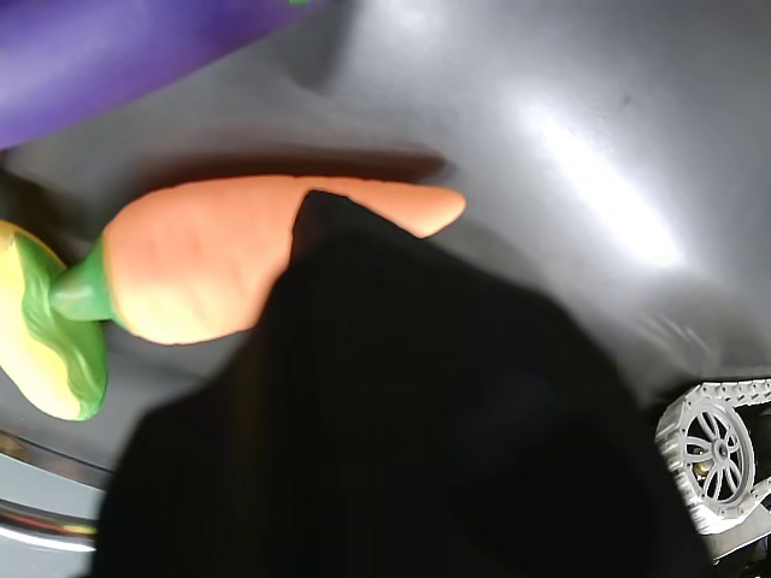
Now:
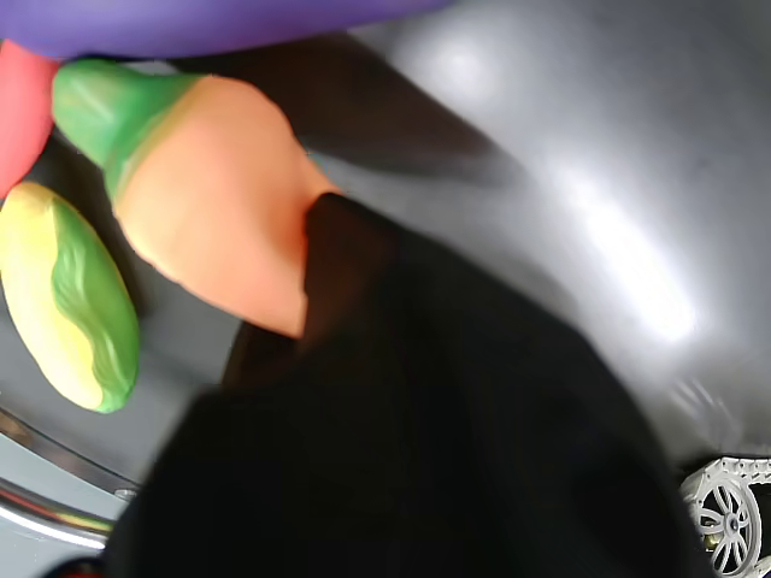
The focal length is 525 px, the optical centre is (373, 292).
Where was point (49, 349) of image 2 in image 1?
[28, 373]
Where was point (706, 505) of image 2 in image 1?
[691, 433]
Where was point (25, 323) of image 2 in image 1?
[1, 353]
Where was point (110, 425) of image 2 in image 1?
[97, 426]
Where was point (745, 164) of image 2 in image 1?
[679, 102]
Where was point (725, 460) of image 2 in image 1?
[706, 385]
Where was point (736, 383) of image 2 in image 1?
[703, 311]
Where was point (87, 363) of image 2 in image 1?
[63, 379]
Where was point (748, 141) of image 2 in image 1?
[680, 80]
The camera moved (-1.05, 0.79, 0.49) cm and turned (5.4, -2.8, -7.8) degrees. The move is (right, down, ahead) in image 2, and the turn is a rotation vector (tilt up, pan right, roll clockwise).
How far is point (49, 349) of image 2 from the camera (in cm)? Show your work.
Match in image 1: (28, 373)
Lens distortion: too large to triangulate
Depth by eye ≈ 16.3 cm
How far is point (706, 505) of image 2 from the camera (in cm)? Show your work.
Match in image 1: (691, 433)
Lens distortion: too large to triangulate
Depth by eye ≈ 27.5 cm
